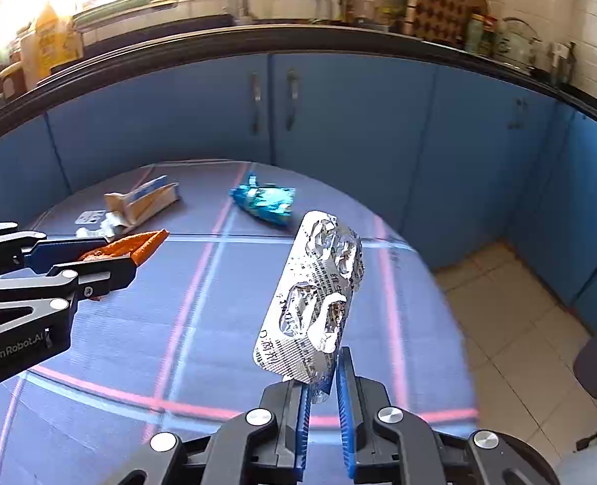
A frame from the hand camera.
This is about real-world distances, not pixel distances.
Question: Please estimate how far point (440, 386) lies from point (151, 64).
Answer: 20.8 in

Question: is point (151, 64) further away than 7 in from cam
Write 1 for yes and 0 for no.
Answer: 1

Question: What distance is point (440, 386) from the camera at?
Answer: 6.9 in

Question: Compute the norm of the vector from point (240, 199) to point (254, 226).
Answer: 1.4 in

